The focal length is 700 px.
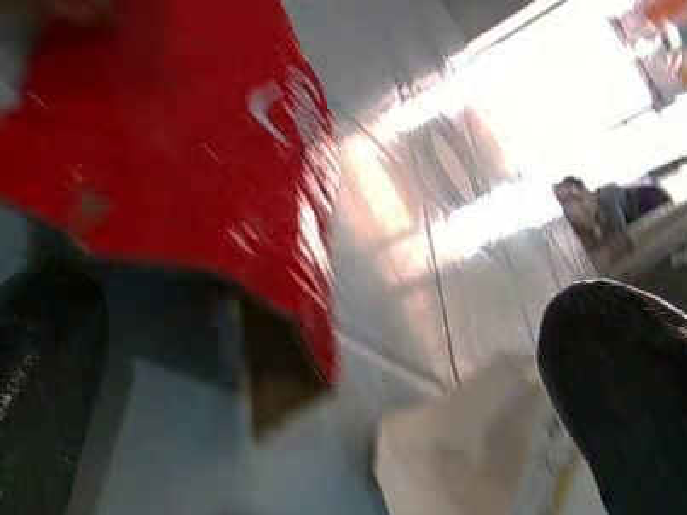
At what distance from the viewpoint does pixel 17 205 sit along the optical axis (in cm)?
9.8

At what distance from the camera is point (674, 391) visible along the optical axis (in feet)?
0.25

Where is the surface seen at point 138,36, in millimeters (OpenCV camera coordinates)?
(-39, -42, 127)

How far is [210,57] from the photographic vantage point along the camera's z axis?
0.435 feet

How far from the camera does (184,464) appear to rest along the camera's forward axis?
117 millimetres

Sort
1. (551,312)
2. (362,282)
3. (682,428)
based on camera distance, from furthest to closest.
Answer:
(362,282) → (551,312) → (682,428)

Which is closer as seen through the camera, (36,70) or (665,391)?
(665,391)

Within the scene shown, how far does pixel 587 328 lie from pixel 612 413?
0.01 m

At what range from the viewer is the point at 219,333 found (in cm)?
14.2

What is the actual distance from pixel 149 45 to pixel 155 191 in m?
0.04

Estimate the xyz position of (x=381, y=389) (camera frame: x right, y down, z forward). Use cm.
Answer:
(1.0, 3.7, 19.9)

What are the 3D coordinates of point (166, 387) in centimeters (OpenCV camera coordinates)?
(-3.2, 2.3, 12.1)

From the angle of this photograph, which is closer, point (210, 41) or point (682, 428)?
point (682, 428)

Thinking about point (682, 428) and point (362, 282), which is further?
point (362, 282)

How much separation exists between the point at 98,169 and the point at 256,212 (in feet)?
0.09

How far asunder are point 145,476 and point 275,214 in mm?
47

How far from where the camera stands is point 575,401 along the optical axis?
0.319 feet

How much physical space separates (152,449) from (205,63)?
0.07 m

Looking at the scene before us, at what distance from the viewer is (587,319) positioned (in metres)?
0.09

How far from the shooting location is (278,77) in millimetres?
143

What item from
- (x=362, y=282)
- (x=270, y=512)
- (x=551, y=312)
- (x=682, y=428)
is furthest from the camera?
(x=362, y=282)

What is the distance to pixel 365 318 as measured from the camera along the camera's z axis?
8.37 inches

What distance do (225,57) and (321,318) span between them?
0.06 metres
